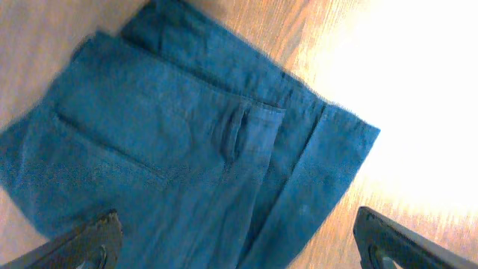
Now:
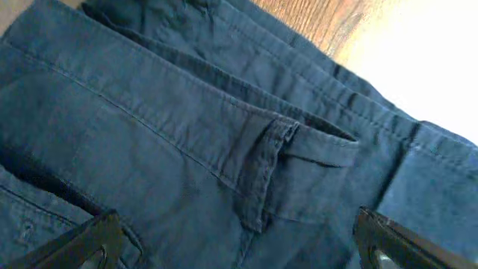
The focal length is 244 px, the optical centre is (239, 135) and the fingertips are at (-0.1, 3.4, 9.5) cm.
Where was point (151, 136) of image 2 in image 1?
[170, 116]
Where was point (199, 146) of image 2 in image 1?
[199, 120]
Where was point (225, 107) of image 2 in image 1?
[214, 97]
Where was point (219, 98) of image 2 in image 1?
[211, 92]
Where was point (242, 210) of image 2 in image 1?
[224, 152]
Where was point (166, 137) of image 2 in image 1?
[180, 116]
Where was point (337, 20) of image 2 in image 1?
[286, 40]
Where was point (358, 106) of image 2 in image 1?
[294, 95]
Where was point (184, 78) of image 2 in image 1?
[189, 81]
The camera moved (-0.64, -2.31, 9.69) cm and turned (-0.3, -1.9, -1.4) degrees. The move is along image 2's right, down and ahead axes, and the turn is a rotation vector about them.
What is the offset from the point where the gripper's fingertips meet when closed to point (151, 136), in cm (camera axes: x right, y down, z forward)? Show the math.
Same point in image 1: (170, 116)
Lens distortion: small
Without the rotation = (170, 116) rotated by (0.3, 1.9, 1.4) degrees = (179, 113)
Disparity in x = 179 - 151 = 28 px
Pixels from centre = 179 - 239 = -60 px
Depth = (focal length * move right - pixels from centre * move ahead) / disparity = (244 * (-0.64) - (-60) * 9.69) / 28 = (-156.16 - (-581.4)) / 28 = 425.24 / 28 = 15.2 cm
Right of the camera = (x - centre x) * depth / focal length = (151 - 239) * 15.2 / 244 = -5.5 cm
Down from the camera = (y - centre y) * depth / focal length = (136 - 135) * 15.2 / 244 = 0.1 cm
From the fingertips = (right, down, depth) - fingertips = (-5.5, 0.1, 15.2) - (-0.1, 3.4, 9.5) = (-5.4, -3.3, 5.7) cm
Between the fingers? no
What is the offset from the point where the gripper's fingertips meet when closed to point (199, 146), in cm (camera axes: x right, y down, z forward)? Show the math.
Same point in image 1: (199, 120)
Lens distortion: small
Without the rotation = (199, 120) rotated by (0.3, 1.9, 1.4) degrees = (208, 118)
Disparity in y = 118 - 146 = -28 px
Pixels from centre = 118 - 135 = -17 px
Depth = (focal length * move down - pixels from centre * move ahead) / disparity = (244 * (-2.31) - (-17) * 9.69) / (-28) = (-563.64 - (-164.73)) / (-28) = -398.91 / (-28) = 14.2 cm
Right of the camera = (x - centre x) * depth / focal length = (199 - 239) * 14.2 / 244 = -2.3 cm
Down from the camera = (y - centre y) * depth / focal length = (146 - 135) * 14.2 / 244 = 0.6 cm
From the fingertips = (right, down, depth) - fingertips = (-2.3, 0.6, 14.2) - (-0.1, 3.4, 9.5) = (-2.2, -2.8, 4.7) cm
Between the fingers? no
